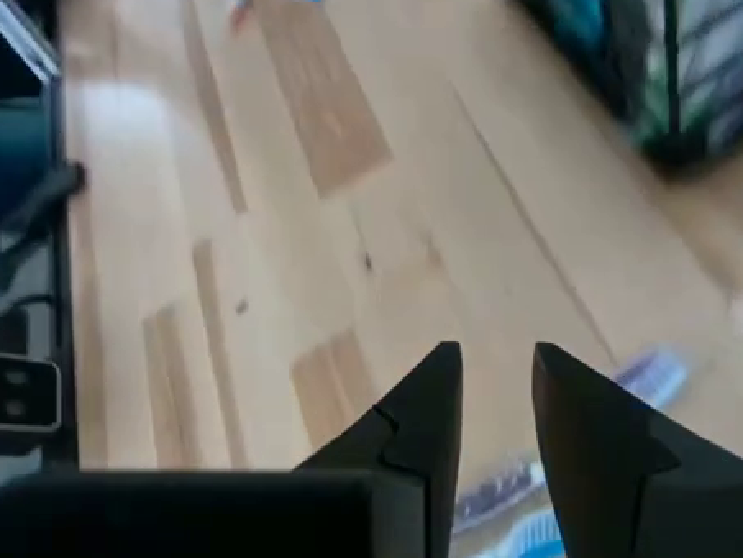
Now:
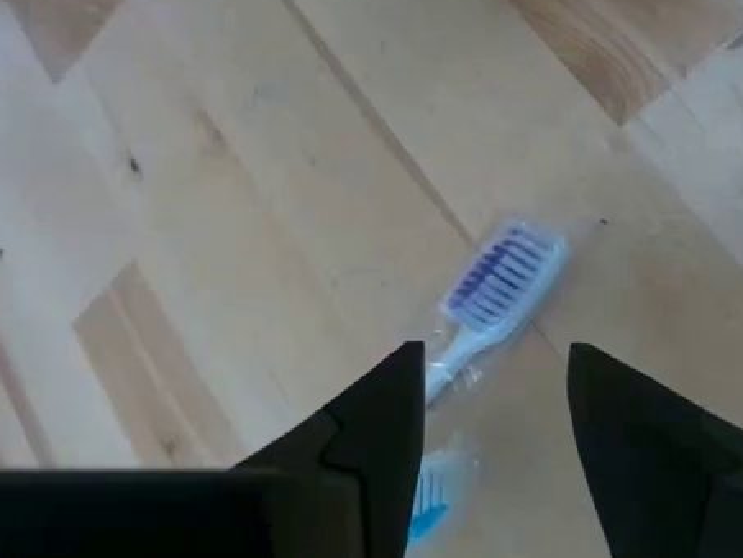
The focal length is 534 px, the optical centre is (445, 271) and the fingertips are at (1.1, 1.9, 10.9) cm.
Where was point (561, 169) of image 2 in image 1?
[687, 323]
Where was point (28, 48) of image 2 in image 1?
[308, 174]
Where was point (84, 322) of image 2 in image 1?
[299, 364]
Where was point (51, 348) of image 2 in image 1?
[268, 380]
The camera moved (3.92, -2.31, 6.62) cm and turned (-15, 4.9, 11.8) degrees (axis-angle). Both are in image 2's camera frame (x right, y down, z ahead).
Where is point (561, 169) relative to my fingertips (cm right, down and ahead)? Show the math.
Same point in image 1: (687, 323)
Lens distortion: small
Corrected for the turn = (687, 323) rotated by (15, -4.9, -11.8) degrees = (629, 138)
Shift in x = 629 − 561 = 68 px
Pixels from centre = 629 − 445 = 184 px
Depth = (focal length × move right − pixels from centre × move ahead) ÷ shift = (534 × 3.92 − 184 × 6.62) ÷ 68 = (2093.28 − 1218.08) ÷ 68 = 875.2 ÷ 68 = 12.9 cm
Right of the camera = (x − centre x) × depth ÷ focal length = (561 − 445) × 12.9 ÷ 534 = 2.8 cm
Down from the camera = (y − centre y) × depth ÷ focal length = (169 − 271) × 12.9 ÷ 534 = -2.5 cm
Offset = (right, down, depth) − fingertips = (2.8, -2.5, 12.9) − (1.1, 1.9, 10.9) = (1.7, -4.4, 2.0) cm
Between the fingers? no
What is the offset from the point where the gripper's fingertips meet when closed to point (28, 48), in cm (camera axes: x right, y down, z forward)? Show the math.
Same point in image 1: (308, 174)
Lens distortion: small
Corrected for the turn = (308, 174) rotated by (15, -4.9, -11.8) degrees = (210, 54)
Shift in x = 210 − 28 = 182 px
Pixels from centre = 210 − 445 = -235 px
Depth = (focal length × move right − pixels from centre × move ahead) ÷ shift = (534 × 3.92 − (-235) × 6.62) ÷ 182 = (2093.28 − (-1555.7)) ÷ 182 = 3648.98 ÷ 182 = 20.0 cm
Right of the camera ≈ -15.8 cm
Down from the camera ≈ -8.5 cm
Offset = (right, down, depth) − fingertips = (-15.8, -8.5, 20.0) − (1.1, 1.9, 10.9) = (-16.9, -10.4, 9.1) cm
Between the fingers? no
